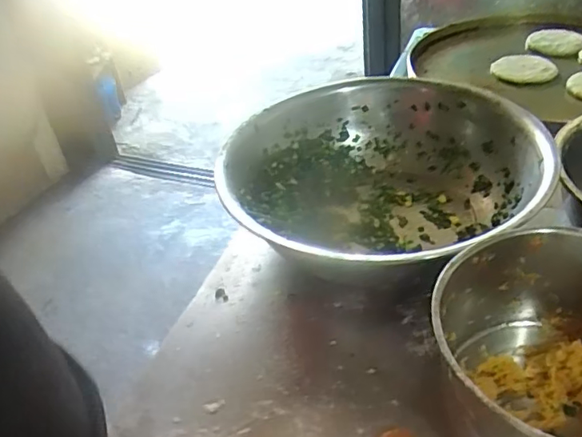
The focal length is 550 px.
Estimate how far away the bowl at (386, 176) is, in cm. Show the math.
Edges: (213, 172), (559, 172)
Actual span ≈ 43.5 cm
Span in pixels = 559 − 213 = 346 px
Distance = focal length × actual span ÷ span in pixels = 550 × 43.5 ÷ 346 = 69.1 cm
